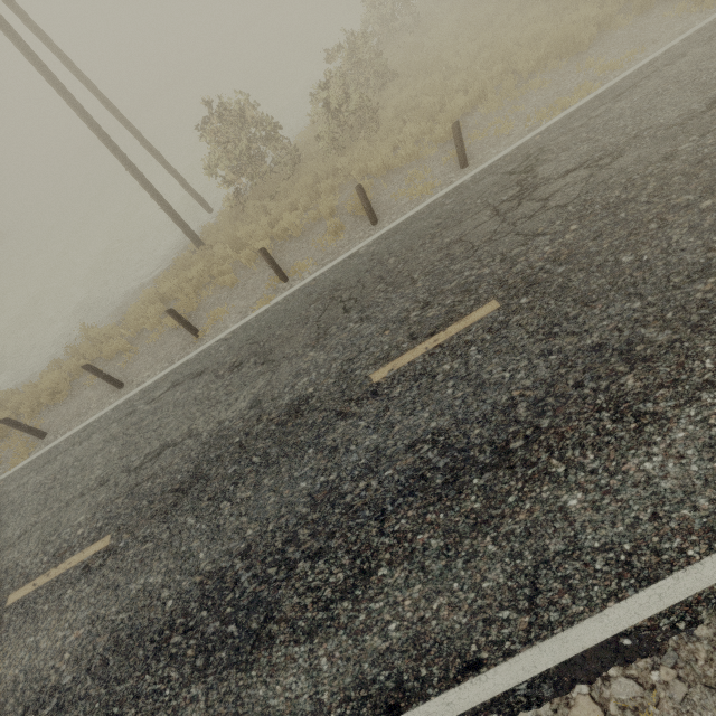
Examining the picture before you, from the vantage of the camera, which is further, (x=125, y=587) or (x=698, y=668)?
(x=125, y=587)

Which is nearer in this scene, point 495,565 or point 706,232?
point 495,565

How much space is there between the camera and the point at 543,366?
4566mm

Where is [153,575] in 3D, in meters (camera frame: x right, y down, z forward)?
(-2.99, 3.18, 5.24)

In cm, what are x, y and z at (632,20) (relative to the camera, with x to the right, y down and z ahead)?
(691, -849, 901)

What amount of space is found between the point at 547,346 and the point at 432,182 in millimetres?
5384

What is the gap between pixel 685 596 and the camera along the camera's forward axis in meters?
3.03

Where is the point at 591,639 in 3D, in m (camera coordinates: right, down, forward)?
(2.03, 2.45, 3.11)

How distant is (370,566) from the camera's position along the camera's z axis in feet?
13.5

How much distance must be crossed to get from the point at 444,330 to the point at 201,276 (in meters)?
8.56

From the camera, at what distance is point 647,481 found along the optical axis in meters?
3.52

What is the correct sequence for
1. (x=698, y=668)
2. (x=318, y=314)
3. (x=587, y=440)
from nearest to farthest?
(x=698, y=668), (x=587, y=440), (x=318, y=314)

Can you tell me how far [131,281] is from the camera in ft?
47.1

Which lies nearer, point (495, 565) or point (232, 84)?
point (495, 565)

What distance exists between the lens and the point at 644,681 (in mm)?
2951

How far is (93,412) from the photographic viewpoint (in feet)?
29.9

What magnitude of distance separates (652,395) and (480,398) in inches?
70.5

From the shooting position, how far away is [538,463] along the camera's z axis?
3.99 meters

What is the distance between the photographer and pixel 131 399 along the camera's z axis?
8422 millimetres

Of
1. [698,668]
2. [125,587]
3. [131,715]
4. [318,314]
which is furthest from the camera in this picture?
[318,314]

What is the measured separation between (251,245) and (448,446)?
9181 millimetres

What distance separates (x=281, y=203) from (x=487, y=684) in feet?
39.4
